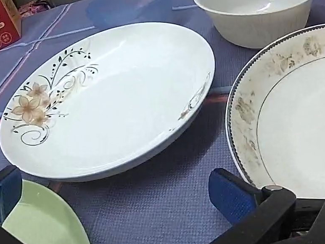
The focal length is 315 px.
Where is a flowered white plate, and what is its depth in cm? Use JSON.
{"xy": [115, 101], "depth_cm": 26.6}
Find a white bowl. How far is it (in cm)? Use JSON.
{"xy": [256, 2], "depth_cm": 28.7}
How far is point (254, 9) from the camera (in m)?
0.289
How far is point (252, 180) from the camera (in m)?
0.128
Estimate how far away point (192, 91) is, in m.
0.221
